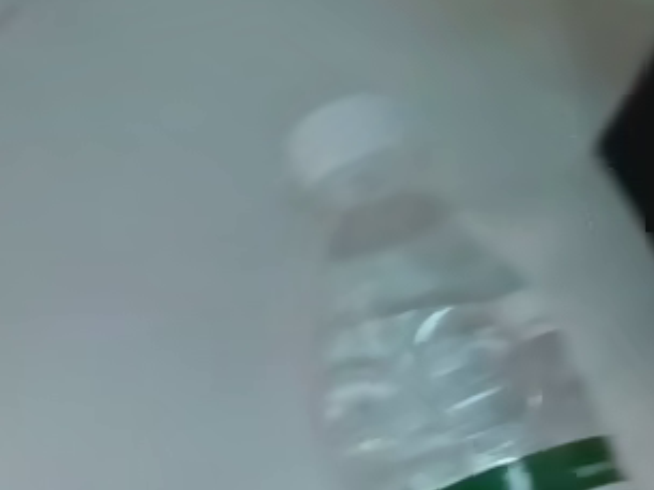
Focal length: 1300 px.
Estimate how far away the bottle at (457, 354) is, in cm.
33.9
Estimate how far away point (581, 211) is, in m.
0.357
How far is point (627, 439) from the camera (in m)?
0.329
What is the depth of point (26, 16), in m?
0.363
